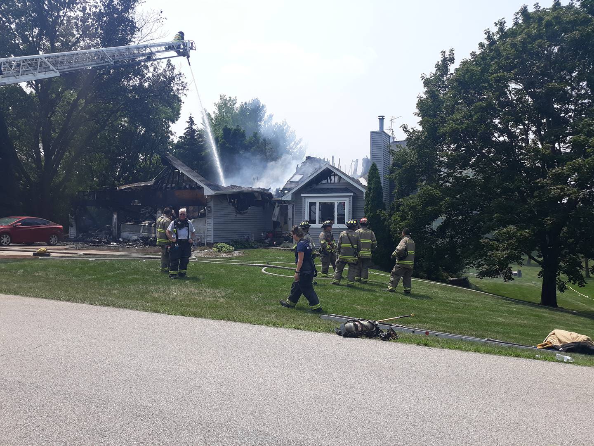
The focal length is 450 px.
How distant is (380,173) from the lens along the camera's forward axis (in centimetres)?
2445

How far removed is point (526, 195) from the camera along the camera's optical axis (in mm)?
17266

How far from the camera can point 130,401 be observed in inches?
159

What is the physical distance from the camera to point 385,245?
21.4 metres

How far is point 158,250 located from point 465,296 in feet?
46.5

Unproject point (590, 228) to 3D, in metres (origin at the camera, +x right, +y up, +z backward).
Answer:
(9.97, -0.20, -15.20)

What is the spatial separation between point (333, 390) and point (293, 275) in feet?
30.6

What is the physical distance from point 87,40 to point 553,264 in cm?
2981

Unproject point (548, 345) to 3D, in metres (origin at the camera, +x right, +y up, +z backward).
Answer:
(4.14, -2.01, -7.35)

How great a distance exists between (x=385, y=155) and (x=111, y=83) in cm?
1905

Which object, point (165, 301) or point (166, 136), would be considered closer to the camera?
point (165, 301)

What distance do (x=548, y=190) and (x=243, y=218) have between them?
17.0 metres

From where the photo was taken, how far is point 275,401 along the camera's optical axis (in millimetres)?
4141

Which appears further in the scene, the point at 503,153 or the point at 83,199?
the point at 83,199

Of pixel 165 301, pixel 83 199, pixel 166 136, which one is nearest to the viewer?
pixel 165 301

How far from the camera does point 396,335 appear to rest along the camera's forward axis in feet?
22.7

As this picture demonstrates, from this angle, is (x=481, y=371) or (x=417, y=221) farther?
(x=417, y=221)

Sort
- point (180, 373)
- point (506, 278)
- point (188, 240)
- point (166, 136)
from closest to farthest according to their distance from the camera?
point (180, 373) < point (188, 240) < point (506, 278) < point (166, 136)

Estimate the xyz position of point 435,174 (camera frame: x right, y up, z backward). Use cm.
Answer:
(634, 222, -2048)

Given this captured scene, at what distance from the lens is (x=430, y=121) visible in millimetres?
20406

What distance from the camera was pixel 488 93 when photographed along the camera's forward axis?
18.1 metres

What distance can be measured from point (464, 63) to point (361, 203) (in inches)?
323

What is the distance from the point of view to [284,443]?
11.1ft
